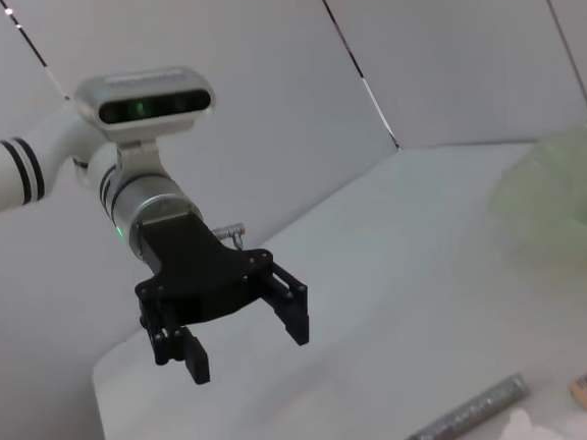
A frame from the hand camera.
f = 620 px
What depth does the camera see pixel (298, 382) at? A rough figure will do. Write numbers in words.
Fifty-five centimetres

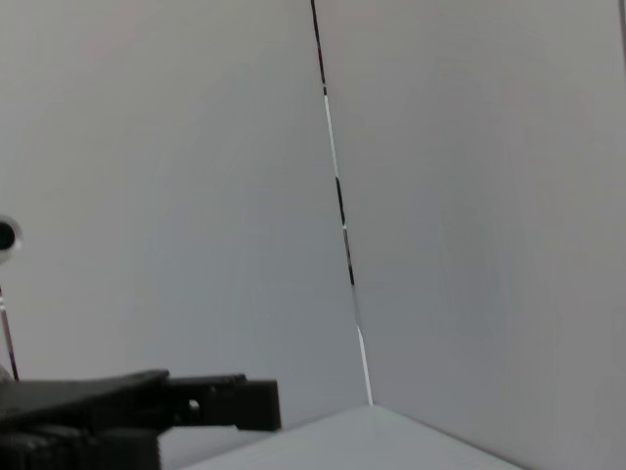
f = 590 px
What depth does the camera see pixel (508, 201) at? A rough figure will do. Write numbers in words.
Fifty-three centimetres

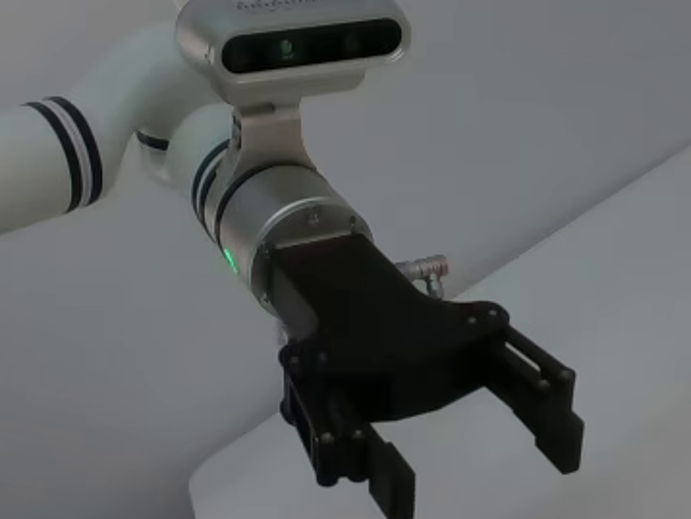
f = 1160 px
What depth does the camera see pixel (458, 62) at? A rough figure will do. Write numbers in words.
Ninety-three centimetres

